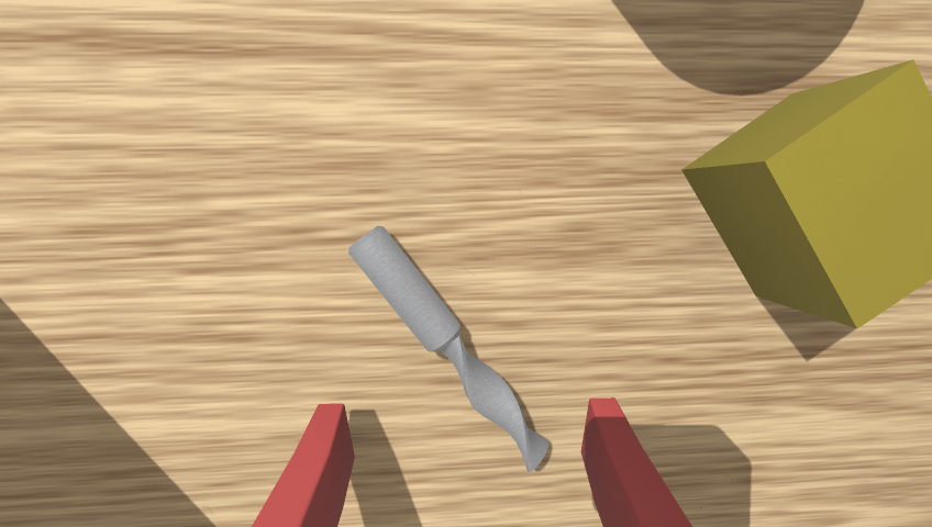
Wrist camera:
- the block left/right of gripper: Right
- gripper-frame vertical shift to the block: Up 68mm
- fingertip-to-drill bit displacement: Left 6mm, up 26mm, forward 9mm
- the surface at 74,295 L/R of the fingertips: Left
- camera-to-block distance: 105mm
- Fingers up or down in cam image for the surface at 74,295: Up
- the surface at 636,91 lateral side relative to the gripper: Right
